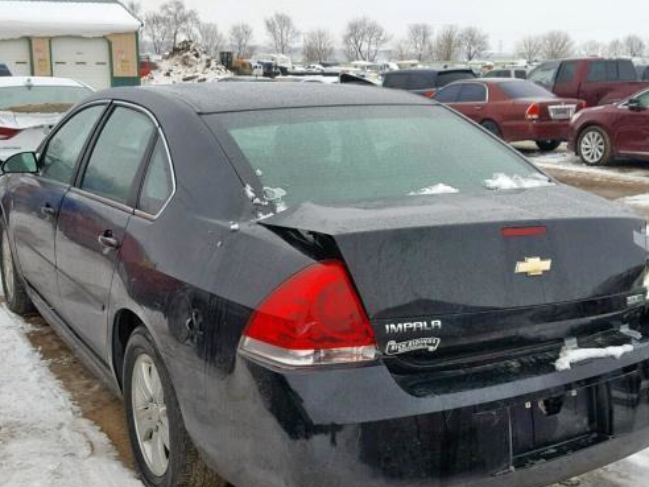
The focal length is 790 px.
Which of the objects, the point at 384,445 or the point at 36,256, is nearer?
the point at 384,445

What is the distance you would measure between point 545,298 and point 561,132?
43.7 feet

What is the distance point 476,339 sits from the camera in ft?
8.13

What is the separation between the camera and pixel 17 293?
5436mm

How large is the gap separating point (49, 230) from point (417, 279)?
262cm

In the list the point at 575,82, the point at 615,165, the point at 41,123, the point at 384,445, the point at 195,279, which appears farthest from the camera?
the point at 575,82

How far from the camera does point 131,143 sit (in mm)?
3664

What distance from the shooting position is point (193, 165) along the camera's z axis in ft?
9.97

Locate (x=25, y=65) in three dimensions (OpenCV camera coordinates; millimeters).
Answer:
(-12224, -7285, 33218)

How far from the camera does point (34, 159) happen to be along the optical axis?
190 inches

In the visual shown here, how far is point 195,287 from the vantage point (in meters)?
2.73

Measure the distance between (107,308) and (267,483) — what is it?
1.37 meters

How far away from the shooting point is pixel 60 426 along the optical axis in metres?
3.86

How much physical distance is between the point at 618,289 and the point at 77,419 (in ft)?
8.69

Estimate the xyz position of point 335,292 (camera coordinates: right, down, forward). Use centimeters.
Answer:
(3, 15, 237)

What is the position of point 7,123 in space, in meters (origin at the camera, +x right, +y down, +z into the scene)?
(-2.98, -1.13, 7.61)

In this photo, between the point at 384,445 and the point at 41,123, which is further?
the point at 41,123

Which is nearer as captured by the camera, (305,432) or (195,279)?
(305,432)

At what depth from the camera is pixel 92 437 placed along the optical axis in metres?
3.76

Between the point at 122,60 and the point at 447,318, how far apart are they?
3511cm

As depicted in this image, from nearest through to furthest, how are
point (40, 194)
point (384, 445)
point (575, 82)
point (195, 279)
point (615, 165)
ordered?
point (384, 445), point (195, 279), point (40, 194), point (615, 165), point (575, 82)

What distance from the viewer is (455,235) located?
248 centimetres

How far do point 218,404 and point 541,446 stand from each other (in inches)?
41.4
